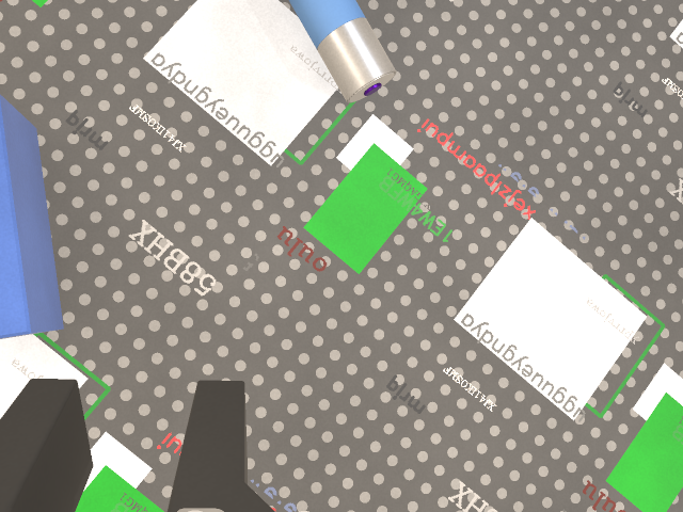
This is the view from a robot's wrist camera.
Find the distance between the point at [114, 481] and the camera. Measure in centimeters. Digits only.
20.8

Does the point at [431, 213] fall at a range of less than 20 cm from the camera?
no

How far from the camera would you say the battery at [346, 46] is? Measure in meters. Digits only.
0.216

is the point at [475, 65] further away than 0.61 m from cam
no

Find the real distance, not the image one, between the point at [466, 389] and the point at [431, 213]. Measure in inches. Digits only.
2.7

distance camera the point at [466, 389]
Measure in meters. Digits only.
0.234

